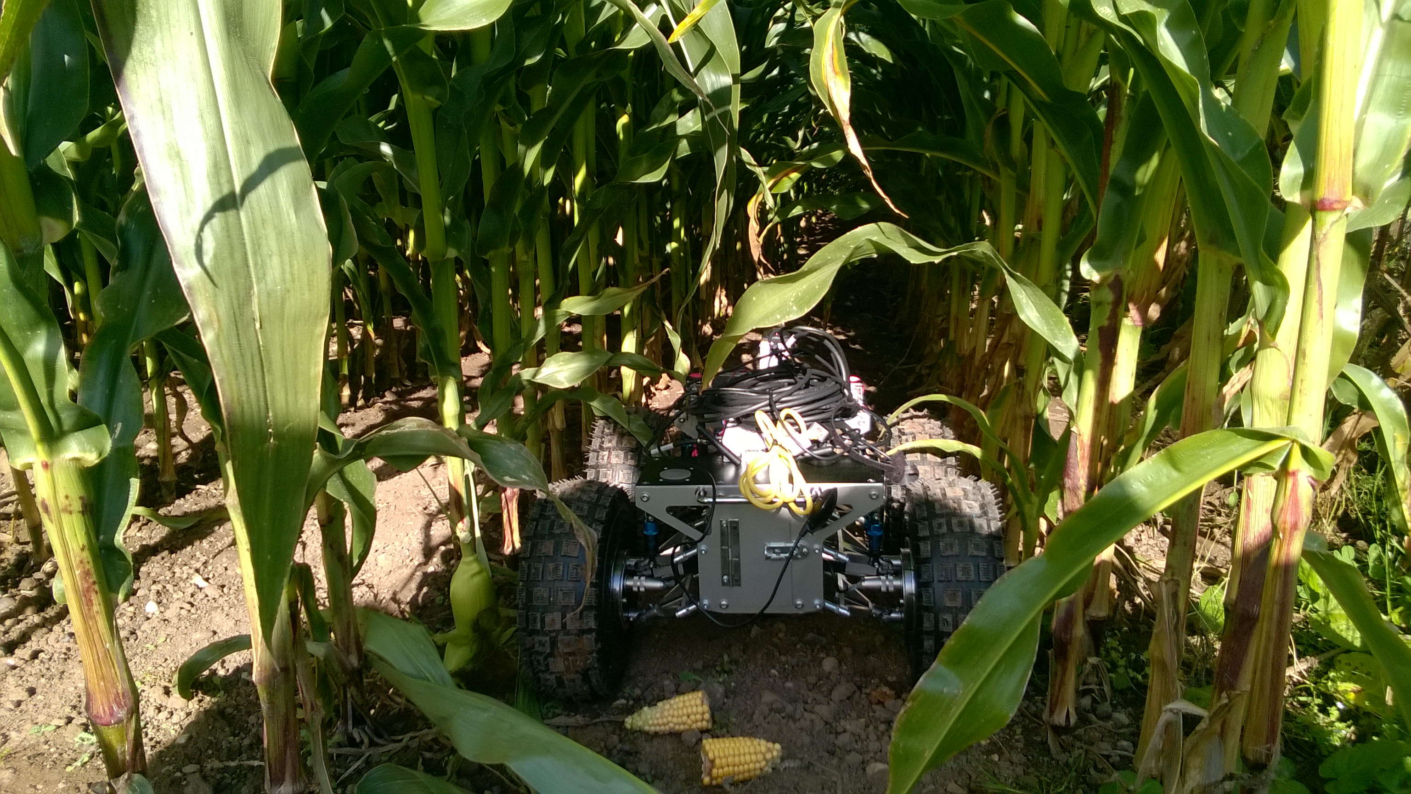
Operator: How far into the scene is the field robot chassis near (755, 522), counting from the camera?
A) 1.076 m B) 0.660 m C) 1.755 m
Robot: A
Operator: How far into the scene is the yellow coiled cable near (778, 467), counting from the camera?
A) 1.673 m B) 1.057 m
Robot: B
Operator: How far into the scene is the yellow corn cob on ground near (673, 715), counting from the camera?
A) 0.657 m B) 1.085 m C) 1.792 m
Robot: B
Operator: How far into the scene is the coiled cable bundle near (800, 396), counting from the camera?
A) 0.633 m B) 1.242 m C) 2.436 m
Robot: B
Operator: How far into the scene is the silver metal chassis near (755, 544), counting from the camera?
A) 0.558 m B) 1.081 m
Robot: B
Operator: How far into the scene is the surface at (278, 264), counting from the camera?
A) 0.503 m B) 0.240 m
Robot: A
